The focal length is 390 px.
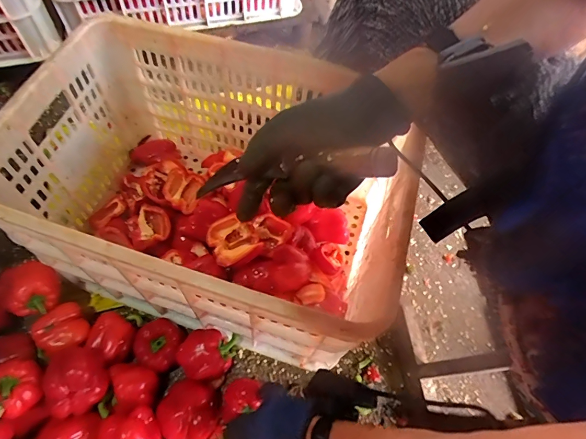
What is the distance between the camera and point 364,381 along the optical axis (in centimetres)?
61.7

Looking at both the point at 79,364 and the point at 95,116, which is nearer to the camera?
the point at 79,364

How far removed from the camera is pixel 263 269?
0.573 m

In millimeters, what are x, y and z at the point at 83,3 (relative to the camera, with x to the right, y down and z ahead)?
(-394, -405, 692)

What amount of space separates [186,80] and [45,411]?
539mm

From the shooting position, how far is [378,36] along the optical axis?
1.427 feet

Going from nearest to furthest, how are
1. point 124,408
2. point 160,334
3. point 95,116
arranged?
1. point 124,408
2. point 160,334
3. point 95,116

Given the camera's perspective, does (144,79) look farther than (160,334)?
Yes

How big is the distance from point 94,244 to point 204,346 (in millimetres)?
240

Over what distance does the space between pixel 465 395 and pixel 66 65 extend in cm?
77.7

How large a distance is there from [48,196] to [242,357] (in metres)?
0.394

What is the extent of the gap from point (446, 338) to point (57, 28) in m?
0.932

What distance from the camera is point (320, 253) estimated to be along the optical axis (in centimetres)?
63.0

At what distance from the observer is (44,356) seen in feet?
1.785

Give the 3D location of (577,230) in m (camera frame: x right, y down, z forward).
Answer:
(0.145, 0.006, 0.211)

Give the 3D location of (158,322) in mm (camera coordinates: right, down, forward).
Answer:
(-210, 160, 591)

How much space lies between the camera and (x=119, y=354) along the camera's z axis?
22.13 inches

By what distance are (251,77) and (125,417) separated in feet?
1.690

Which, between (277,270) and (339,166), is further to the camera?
(277,270)

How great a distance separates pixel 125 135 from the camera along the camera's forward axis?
0.742m

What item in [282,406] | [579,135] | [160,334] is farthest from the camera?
[160,334]

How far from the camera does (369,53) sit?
1.505 feet

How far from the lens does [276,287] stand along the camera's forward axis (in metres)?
0.587
